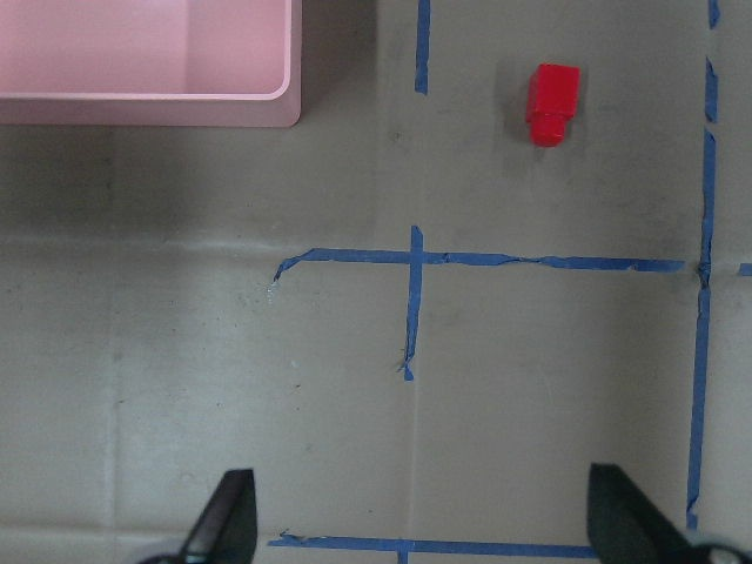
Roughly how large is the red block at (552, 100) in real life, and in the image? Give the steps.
Real size ≈ 6.0 cm
Opposite edges: (547, 145), (556, 65)
Size in the image = sqrt((556 - 547)^2 + (145 - 65)^2) = 81 px
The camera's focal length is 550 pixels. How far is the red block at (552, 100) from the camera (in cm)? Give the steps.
Depth = focal length * real size / size in the image = 550 * 6.0 / 81 = 40.7 cm
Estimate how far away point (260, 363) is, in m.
0.46
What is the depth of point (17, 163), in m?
0.45
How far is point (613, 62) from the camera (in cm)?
44.6
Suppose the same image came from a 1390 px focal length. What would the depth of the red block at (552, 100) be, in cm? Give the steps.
Depth = focal length * real size / size in the image = 1390 * 6.0 / 81 = 103.0 cm
